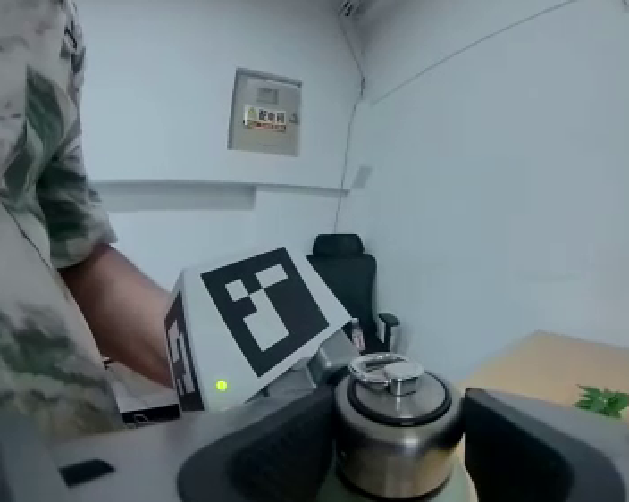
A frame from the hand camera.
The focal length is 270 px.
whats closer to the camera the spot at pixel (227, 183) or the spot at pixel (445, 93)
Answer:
spot at pixel (445, 93)
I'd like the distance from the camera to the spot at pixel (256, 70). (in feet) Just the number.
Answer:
6.4
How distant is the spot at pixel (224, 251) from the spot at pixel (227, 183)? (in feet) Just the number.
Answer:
1.6
